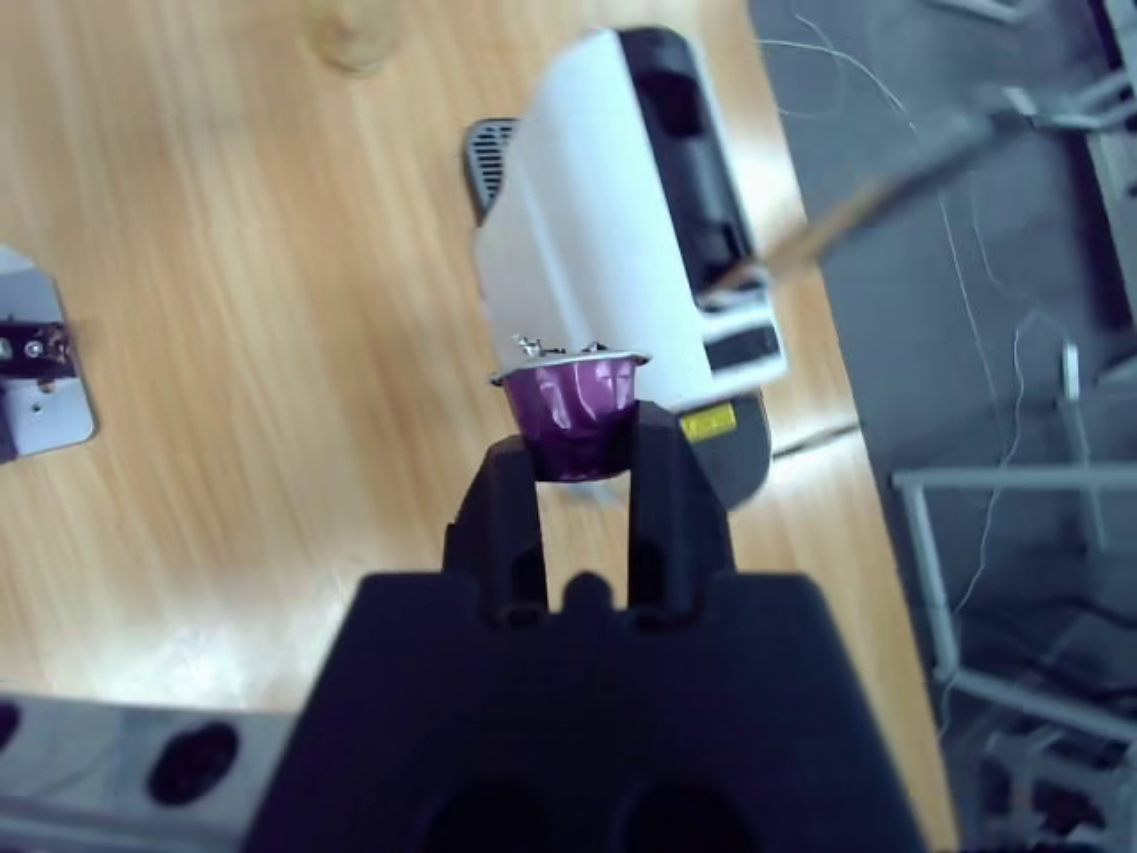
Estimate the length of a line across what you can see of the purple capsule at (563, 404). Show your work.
Physical span ≈ 2.7 cm
Endpoints: (551, 480), (571, 356)
Apparent span = √((571 − 551)² + (480 − 356)²) = 126 px
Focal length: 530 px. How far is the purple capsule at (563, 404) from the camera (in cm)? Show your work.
Distance from the camera = focal length × physical span ÷ apparent span = 530 × 2.7 ÷ 126 = 11.4 cm
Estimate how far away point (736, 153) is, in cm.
57.9
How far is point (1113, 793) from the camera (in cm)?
165.2
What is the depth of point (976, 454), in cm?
200.5
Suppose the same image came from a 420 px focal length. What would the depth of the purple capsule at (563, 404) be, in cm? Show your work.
Distance from the camera = focal length × physical span ÷ apparent span = 420 × 2.7 ÷ 126 = 9.0 cm
